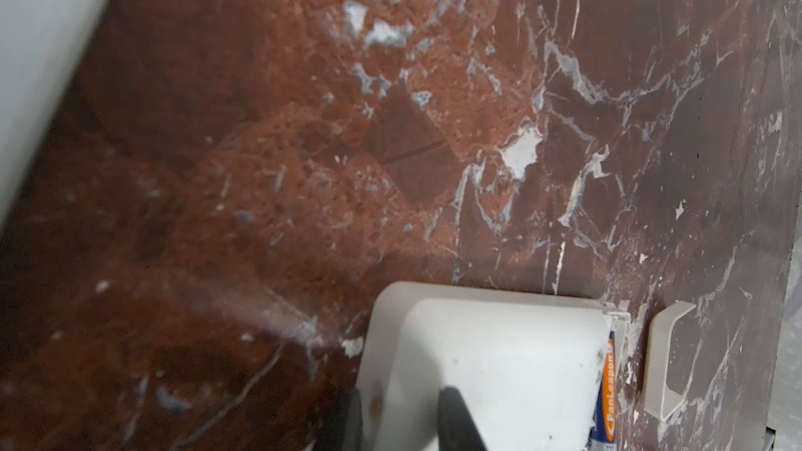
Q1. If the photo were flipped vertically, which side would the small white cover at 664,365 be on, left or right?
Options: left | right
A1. right

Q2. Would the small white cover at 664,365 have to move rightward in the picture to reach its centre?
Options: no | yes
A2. no

